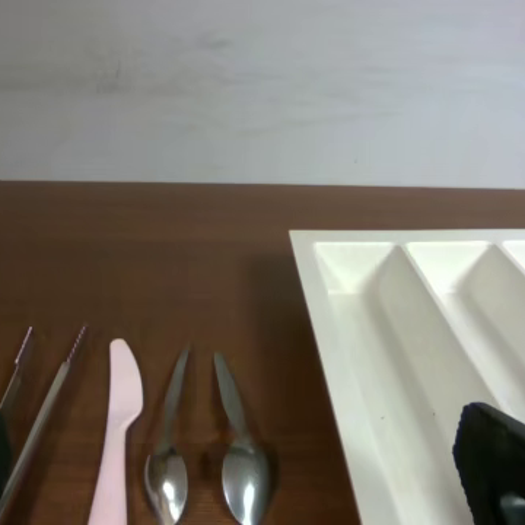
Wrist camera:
gripper lateral delta to the thin metal utensil at (32,442) = left: 12.2cm
the tray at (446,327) horizontal offset from tool tip = right: 14.1cm
end effector to the tray axial = 19.4cm
the spoon at (165,467) camera depth = 26.3cm
left-right and up-down from the gripper's centerline to the spoon at (165,467) = left: 3.9cm, down: 14.5cm
the thin metal utensil at (32,442) forward offset from fingertips along the approach axis = 13.6cm
Up/down (gripper camera) from the tool axis to the thin metal utensil at (32,442) = down
